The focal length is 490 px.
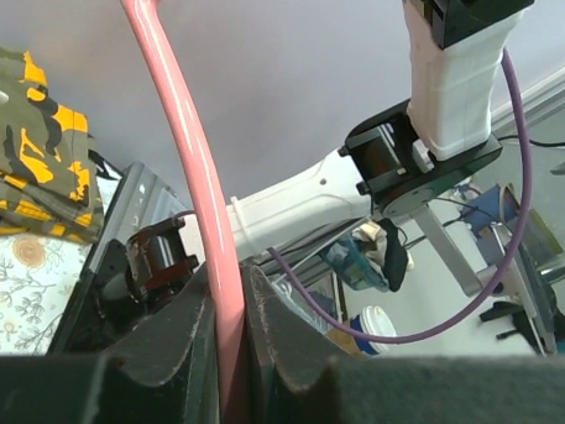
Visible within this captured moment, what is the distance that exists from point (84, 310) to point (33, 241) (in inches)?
3.88

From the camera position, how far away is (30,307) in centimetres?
47.8

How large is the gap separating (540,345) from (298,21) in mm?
516

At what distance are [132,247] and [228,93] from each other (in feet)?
0.996

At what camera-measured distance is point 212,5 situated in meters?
0.633

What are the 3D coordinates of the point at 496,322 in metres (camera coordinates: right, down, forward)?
(1.037, 0.536, 2.450)

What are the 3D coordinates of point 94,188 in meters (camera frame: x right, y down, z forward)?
(-0.239, -0.030, 0.597)

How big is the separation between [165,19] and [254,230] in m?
0.345

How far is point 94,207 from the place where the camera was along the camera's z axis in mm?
582

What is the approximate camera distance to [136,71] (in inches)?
26.82

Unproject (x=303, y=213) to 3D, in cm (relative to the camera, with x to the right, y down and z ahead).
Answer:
(2.0, 0.1, 48.1)

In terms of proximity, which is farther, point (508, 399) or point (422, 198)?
point (422, 198)

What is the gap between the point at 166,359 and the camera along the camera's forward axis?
7.6 centimetres

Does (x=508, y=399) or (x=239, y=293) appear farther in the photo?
(x=239, y=293)

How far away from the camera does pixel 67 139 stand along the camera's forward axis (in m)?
0.614

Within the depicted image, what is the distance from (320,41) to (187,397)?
65.9 cm

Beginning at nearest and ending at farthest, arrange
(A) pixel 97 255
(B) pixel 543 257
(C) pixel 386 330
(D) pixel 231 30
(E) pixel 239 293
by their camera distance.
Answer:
(E) pixel 239 293 → (A) pixel 97 255 → (D) pixel 231 30 → (C) pixel 386 330 → (B) pixel 543 257

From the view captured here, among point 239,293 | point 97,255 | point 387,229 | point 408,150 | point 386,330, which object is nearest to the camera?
point 239,293

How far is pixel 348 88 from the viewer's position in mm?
712

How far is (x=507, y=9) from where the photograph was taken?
280 millimetres

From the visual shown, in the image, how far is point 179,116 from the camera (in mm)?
115

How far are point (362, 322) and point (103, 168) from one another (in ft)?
1.721
